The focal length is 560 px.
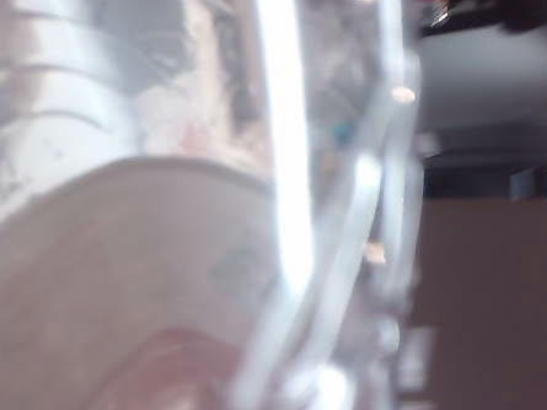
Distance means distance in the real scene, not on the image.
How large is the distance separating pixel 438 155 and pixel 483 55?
0.332 feet

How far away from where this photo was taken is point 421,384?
688 millimetres

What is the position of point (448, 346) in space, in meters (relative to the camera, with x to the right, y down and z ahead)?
(0.193, 0.157, 0.651)

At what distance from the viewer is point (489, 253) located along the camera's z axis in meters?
0.584

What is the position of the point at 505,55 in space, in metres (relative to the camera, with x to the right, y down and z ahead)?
(0.202, -0.131, 0.499)

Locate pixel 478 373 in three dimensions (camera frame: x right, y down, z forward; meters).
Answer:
(0.227, 0.187, 0.654)

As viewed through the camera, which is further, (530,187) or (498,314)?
(498,314)

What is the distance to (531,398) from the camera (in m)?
0.646

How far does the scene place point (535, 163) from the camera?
0.531 metres

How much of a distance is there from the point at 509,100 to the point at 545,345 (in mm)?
267

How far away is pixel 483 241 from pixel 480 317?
9.3cm

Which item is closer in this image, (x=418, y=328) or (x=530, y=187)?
(x=530, y=187)

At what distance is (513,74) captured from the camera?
0.504m

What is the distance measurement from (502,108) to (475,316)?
23.0cm

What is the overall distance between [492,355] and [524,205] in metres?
0.184

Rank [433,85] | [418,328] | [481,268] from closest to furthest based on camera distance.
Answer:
[433,85], [481,268], [418,328]

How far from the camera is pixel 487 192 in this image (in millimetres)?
556

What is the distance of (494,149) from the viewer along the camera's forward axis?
536 millimetres

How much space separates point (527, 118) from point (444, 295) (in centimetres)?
20.9

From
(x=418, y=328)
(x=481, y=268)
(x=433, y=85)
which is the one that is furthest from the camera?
(x=418, y=328)

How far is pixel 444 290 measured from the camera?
620 millimetres

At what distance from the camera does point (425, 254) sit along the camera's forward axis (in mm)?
607
